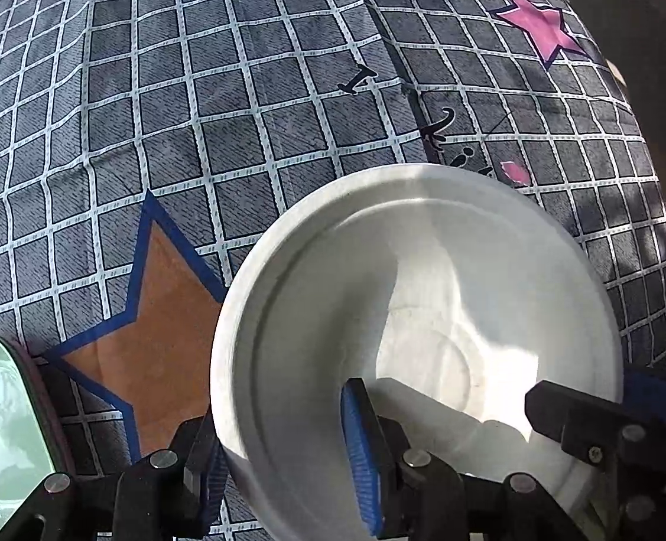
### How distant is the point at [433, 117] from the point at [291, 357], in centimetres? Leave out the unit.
19.8

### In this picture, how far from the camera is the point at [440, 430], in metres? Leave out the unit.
0.126

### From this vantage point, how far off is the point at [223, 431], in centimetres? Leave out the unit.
8.6

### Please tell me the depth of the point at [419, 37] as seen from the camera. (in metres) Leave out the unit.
0.240

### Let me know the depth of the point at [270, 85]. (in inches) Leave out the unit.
8.6

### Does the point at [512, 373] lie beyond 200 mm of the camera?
Nope

